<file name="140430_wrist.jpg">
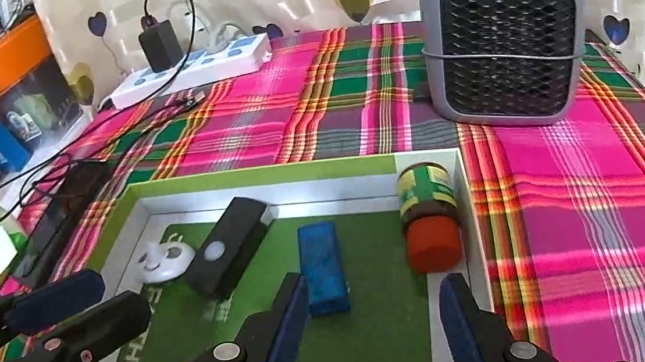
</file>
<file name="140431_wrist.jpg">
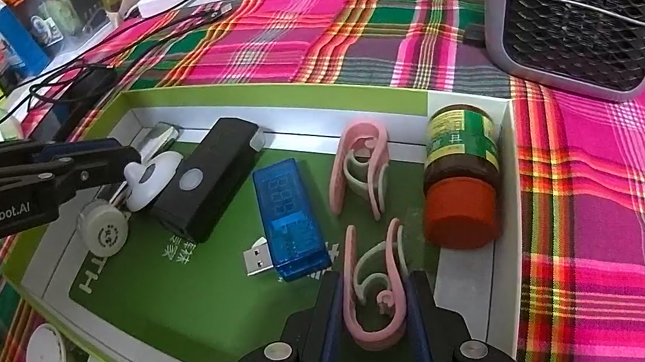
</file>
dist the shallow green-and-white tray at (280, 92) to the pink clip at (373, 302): 10.9 centimeters
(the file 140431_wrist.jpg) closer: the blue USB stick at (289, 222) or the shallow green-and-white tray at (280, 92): the blue USB stick
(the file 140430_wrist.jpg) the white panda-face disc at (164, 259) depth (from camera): 18.9 centimeters
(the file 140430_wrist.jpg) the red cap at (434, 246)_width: 2.6 centimeters
